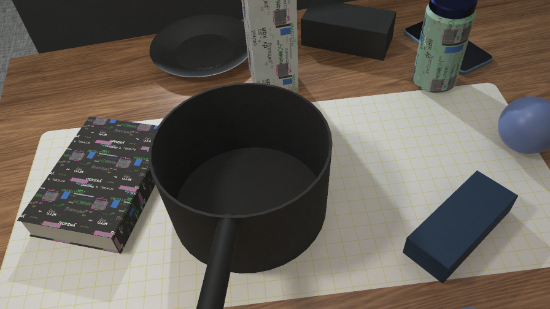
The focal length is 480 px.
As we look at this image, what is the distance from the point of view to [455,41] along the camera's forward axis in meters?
0.660

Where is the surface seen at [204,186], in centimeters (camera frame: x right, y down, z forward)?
(-9.2, 4.1, 63.2)

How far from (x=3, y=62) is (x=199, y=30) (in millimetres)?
1381

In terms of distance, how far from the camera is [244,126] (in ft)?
2.115

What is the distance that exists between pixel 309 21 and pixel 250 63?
0.125m

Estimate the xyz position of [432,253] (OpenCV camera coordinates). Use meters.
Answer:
(0.168, 0.106, 0.518)

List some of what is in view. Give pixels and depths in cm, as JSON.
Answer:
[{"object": "pot", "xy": [242, 175], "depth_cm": 64.1}, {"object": "jar", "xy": [443, 43], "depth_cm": 66.4}, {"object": "box", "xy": [347, 29], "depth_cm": 77.5}, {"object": "ball", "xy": [526, 125], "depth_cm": 59.8}]

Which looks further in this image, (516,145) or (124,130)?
(124,130)

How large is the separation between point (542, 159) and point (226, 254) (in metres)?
0.455

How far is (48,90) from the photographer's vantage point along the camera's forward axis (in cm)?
78.7

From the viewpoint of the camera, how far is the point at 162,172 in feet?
1.857

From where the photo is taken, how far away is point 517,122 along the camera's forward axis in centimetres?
60.5

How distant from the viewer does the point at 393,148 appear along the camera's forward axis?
0.664 m

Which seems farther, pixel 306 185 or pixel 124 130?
pixel 124 130

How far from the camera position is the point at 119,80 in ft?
2.610

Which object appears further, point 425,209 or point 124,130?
point 124,130

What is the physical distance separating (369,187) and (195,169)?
231 mm

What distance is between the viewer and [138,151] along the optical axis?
25.08 inches
